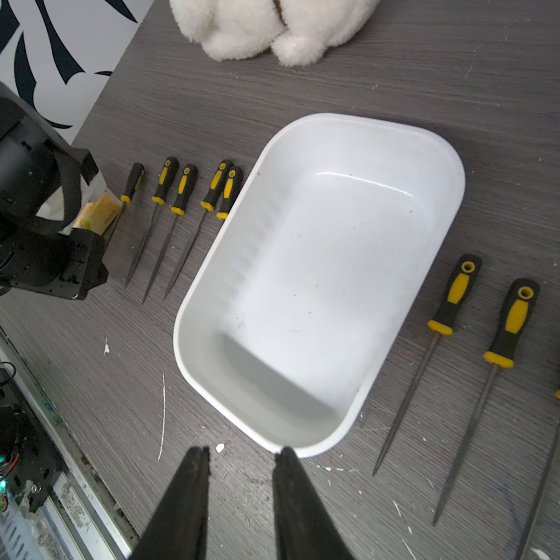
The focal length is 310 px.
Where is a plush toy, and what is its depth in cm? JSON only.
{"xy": [269, 24], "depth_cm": 34.7}
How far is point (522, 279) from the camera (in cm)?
22.5
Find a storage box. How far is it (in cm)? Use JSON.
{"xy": [323, 272], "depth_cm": 29.5}
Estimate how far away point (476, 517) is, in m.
0.21
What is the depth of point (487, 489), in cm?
21.2
